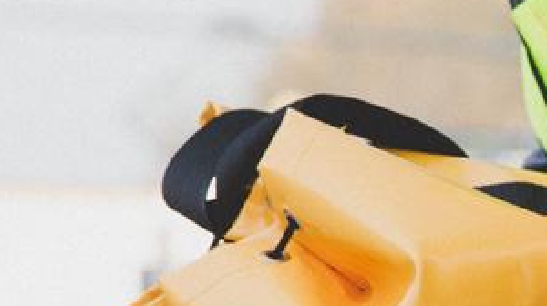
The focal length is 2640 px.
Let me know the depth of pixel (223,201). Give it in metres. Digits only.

1.60

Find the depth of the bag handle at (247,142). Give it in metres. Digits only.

1.59

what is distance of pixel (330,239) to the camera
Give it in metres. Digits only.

1.53

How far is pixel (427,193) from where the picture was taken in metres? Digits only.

1.53

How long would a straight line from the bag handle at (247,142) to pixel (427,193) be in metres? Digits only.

0.13

